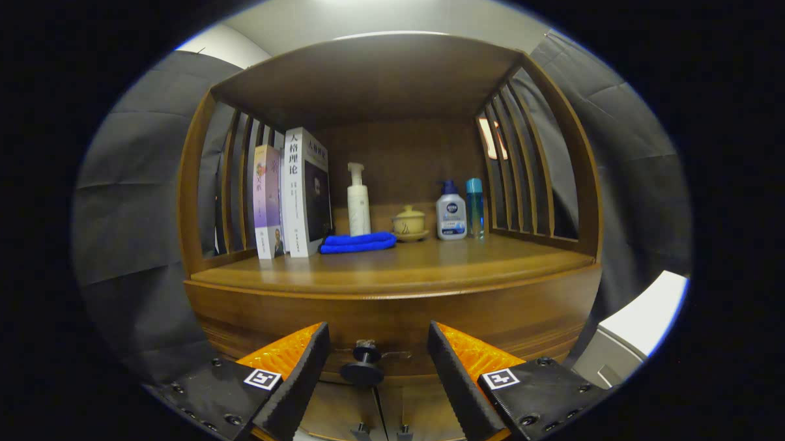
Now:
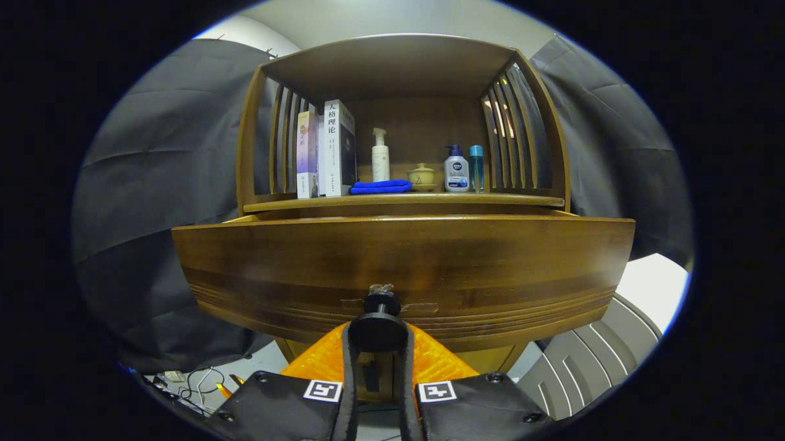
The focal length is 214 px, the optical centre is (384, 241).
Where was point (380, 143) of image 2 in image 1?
[356, 182]
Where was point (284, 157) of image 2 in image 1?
[240, 204]
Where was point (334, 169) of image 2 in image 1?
[298, 223]
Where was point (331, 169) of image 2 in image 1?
[295, 223]
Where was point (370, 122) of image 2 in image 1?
[345, 154]
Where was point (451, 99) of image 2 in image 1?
[440, 120]
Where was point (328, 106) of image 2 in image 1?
[289, 137]
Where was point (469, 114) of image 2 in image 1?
[463, 137]
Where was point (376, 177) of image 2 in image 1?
[353, 228]
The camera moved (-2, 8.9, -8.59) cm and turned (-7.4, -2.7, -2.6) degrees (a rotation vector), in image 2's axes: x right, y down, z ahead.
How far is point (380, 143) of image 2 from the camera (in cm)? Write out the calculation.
Same point in image 1: (356, 182)
Lens distortion: too large to triangulate
Depth by eye ≈ 48.9 cm
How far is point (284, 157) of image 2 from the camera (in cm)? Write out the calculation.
Same point in image 1: (240, 204)
Lens distortion: too large to triangulate
Depth by eye ≈ 42.1 cm
